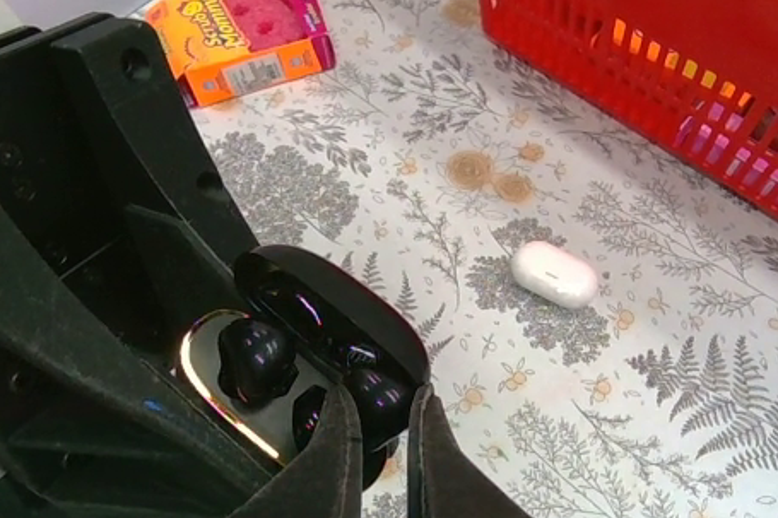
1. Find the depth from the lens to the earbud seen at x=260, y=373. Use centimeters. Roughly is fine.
15 centimeters
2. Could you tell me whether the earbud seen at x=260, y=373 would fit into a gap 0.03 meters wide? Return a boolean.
true
